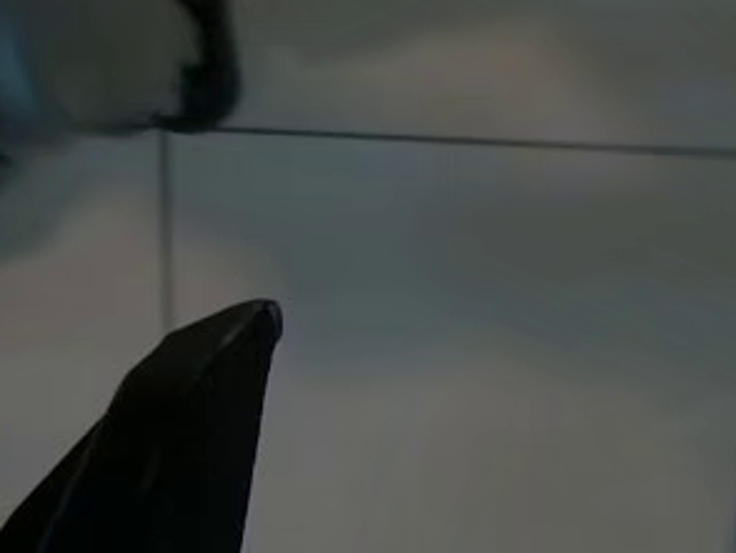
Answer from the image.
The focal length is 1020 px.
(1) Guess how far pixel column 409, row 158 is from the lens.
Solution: approximately 60.0 centimeters
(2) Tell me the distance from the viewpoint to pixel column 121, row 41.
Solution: approximately 34.0 centimeters
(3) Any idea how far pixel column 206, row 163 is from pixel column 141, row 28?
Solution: approximately 22.3 centimeters
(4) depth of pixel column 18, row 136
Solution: approximately 30.0 centimeters
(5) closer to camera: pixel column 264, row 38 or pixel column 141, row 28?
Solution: pixel column 141, row 28
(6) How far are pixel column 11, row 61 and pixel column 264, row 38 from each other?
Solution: approximately 32.6 centimeters
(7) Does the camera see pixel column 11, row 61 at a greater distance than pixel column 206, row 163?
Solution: nope
